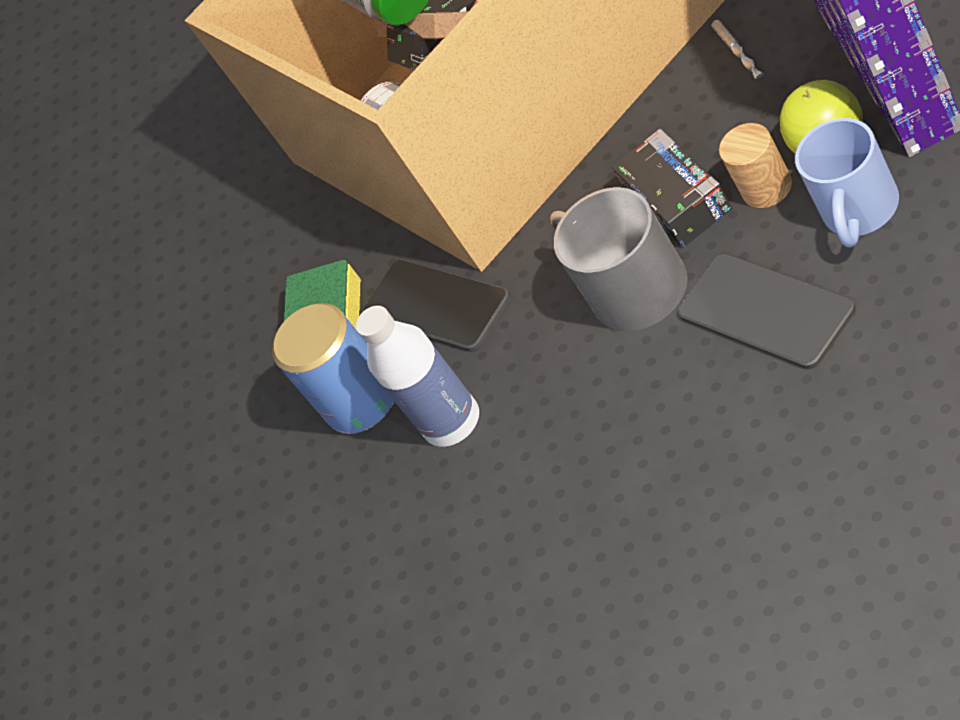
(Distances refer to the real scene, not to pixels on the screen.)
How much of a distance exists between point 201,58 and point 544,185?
1.748 ft

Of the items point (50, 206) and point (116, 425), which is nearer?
point (116, 425)

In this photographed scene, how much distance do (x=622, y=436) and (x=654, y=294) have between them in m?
0.129

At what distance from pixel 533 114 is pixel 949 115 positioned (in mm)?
376

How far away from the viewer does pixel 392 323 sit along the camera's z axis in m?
1.887

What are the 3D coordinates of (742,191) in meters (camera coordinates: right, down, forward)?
(0.232, -0.149, 1.979)

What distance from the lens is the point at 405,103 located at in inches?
76.36

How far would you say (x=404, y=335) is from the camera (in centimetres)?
189.9

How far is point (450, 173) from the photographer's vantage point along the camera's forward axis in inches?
79.11

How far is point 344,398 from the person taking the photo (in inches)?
78.49

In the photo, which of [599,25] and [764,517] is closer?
[764,517]

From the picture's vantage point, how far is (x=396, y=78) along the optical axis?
228.8cm

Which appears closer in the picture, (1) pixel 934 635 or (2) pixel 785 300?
(1) pixel 934 635

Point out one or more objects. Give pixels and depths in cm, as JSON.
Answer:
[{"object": "can", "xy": [331, 368], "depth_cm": 196.3}, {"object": "box", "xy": [673, 187], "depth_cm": 199.3}]

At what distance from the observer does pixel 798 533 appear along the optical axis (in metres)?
1.780

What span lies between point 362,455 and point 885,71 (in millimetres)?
572

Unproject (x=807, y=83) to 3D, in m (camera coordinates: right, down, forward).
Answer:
(0.287, -0.243, 1.965)

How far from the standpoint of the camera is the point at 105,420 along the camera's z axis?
2188mm
